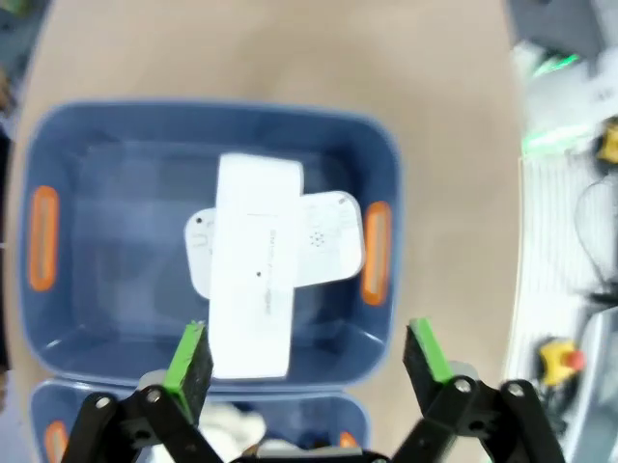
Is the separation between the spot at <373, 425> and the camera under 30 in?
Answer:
Yes
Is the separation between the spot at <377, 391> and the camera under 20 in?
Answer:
Yes
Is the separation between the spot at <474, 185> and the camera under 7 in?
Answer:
No
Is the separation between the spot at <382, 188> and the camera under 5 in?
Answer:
No
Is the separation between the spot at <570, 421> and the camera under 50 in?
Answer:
Yes
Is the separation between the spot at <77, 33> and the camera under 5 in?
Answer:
No
